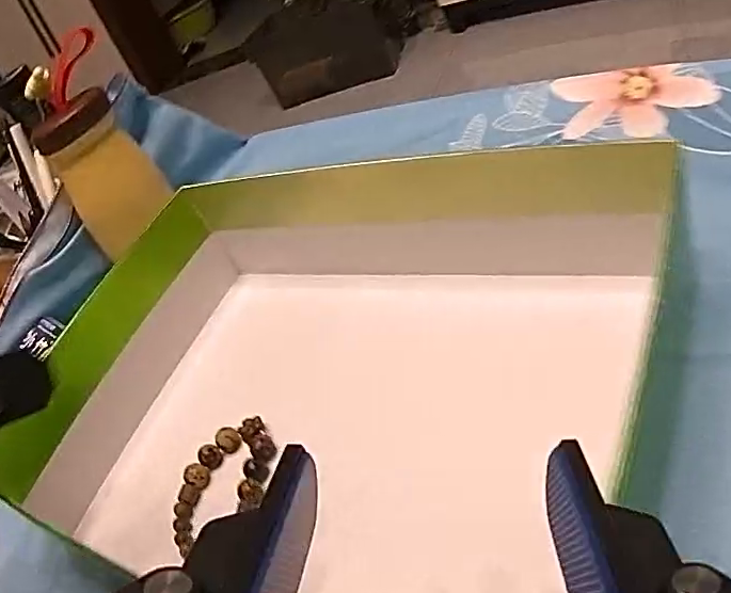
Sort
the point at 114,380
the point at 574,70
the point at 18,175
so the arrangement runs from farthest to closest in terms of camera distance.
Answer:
the point at 574,70
the point at 18,175
the point at 114,380

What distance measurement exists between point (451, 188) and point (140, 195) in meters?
0.25

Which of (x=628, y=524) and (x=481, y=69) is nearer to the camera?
(x=628, y=524)

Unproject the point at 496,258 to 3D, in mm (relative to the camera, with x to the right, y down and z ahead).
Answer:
(62, -18, 305)

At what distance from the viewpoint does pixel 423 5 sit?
1850mm

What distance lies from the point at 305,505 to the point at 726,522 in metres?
0.15

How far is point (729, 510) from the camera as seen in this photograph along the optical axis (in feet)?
0.61

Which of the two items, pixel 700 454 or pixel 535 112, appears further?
pixel 535 112

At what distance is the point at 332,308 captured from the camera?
350 millimetres

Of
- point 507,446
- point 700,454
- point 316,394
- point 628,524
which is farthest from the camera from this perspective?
point 316,394

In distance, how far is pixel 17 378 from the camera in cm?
16.5

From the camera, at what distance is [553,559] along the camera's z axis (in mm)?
203

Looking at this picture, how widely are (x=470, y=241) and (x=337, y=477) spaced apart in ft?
0.41

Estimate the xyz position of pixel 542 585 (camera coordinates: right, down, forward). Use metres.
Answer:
(0.057, 0.096, 0.198)

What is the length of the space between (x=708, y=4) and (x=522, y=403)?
61.80 inches

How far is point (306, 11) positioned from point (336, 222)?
1610 millimetres

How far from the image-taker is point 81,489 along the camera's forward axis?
313 mm

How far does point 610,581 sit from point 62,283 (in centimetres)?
45.4

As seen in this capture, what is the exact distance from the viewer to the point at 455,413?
0.875 feet

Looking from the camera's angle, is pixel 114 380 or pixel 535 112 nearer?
pixel 114 380

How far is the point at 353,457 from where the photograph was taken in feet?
0.90

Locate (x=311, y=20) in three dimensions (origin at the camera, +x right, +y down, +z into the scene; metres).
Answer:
(-0.159, -0.742, 1.667)

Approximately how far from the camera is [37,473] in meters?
0.29
